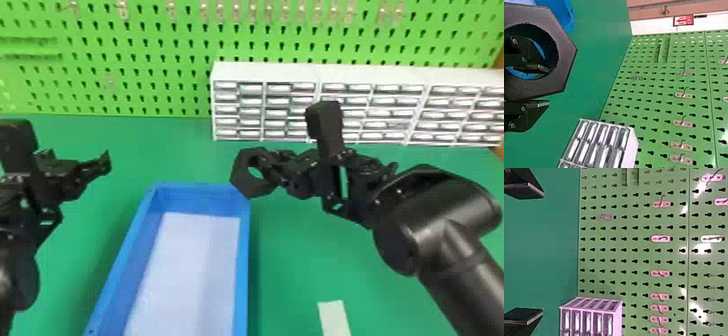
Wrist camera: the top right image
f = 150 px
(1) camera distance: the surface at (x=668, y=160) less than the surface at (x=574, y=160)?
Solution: No.
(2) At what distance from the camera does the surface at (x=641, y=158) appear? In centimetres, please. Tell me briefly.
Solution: Along the camera's viewing axis, the surface at (x=641, y=158) is 59.8 centimetres out.
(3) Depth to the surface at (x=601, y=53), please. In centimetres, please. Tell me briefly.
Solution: In this image, the depth of the surface at (x=601, y=53) is roughly 75.9 centimetres.
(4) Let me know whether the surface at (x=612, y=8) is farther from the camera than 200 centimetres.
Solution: No.
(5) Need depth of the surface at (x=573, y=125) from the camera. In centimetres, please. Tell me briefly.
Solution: The depth of the surface at (x=573, y=125) is 57.2 centimetres.
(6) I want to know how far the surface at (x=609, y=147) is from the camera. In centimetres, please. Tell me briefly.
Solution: From the viewpoint of this photo, the surface at (x=609, y=147) is 49.0 centimetres away.
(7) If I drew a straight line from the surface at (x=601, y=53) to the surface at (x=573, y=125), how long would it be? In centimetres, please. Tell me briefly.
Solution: The estimated distance from the surface at (x=573, y=125) to the surface at (x=601, y=53) is 37.3 centimetres.
